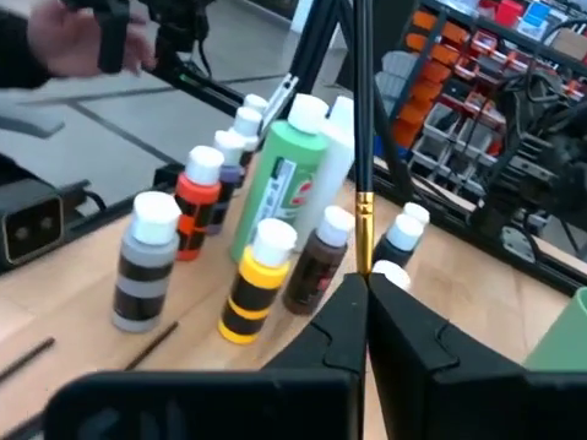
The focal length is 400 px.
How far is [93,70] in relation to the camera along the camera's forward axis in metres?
0.526

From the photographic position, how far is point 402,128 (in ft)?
7.991

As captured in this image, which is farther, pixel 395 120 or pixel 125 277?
pixel 395 120

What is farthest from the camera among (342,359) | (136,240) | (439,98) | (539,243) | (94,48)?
(439,98)

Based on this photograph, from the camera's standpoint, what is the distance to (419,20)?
2.283 meters

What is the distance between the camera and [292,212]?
0.343 metres

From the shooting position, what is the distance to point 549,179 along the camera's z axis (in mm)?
380

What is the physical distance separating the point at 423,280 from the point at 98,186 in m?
1.647

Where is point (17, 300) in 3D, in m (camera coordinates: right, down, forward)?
(-0.181, 0.053, 0.275)

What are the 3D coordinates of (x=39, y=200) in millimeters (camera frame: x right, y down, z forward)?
(-171, -13, 282)

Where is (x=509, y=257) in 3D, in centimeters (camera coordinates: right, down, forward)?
(32.2, 5.7, 56.9)

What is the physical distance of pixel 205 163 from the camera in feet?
1.029

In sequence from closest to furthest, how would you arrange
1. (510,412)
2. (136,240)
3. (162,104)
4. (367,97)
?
(510,412)
(367,97)
(136,240)
(162,104)

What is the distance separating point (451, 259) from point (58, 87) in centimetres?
255.3

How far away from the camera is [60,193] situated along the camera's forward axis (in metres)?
0.299

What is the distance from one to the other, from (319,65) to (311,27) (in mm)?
53

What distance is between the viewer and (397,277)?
266 millimetres

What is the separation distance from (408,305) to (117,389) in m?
0.059

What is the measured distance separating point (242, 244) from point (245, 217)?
26 mm

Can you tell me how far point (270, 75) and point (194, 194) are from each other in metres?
3.400

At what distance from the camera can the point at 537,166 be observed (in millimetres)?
388

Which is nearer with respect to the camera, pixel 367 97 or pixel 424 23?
pixel 367 97

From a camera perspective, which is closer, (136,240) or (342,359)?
(342,359)
